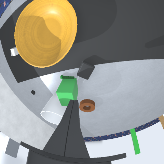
Need the farther of the bolt at column 67, row 77 and the block at column 67, row 91 from the camera. When the bolt at column 67, row 77 and the block at column 67, row 91 are compared by camera distance, the farther is the bolt.
Need the farther of the plug at column 85, row 70 and the gear at column 33, row 92 from the camera. When the plug at column 85, row 70 and the gear at column 33, row 92 are compared by camera distance, the farther is the gear.
Need the farther of the cup at column 54, row 108 and the surface at column 67, row 32 from the camera. When the cup at column 54, row 108 and the surface at column 67, row 32 are compared by camera distance, the farther is the cup at column 54, row 108.
Need the farther of the surface at column 95, row 131 and the bowl at column 45, row 32 from the camera. When the surface at column 95, row 131 and the bowl at column 45, row 32 are compared by camera distance, the farther is the surface at column 95, row 131.
Need the farther of the surface at column 26, row 90 and the surface at column 118, row 41 from the camera. When the surface at column 26, row 90 and the surface at column 118, row 41 are compared by camera distance, the farther is the surface at column 26, row 90.
Need the farther of the surface at column 34, row 77 and the surface at column 143, row 59 from the camera. When the surface at column 34, row 77 and the surface at column 143, row 59 are compared by camera distance, the farther is the surface at column 34, row 77.
